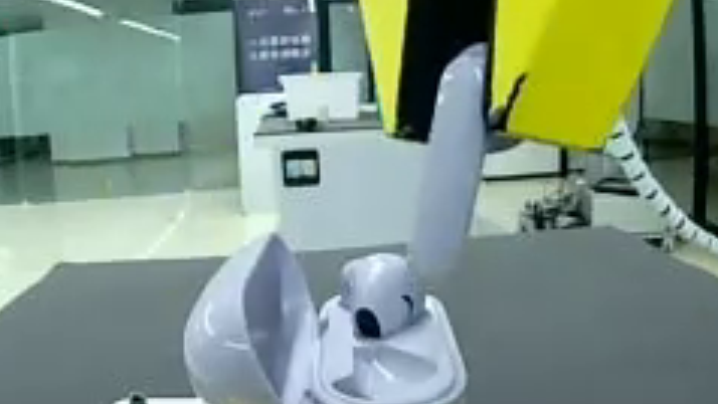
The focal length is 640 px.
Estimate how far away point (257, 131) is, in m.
2.604
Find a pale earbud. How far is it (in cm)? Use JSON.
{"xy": [384, 293], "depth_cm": 10.2}
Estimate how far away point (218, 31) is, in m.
4.886
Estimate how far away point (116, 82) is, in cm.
476.3
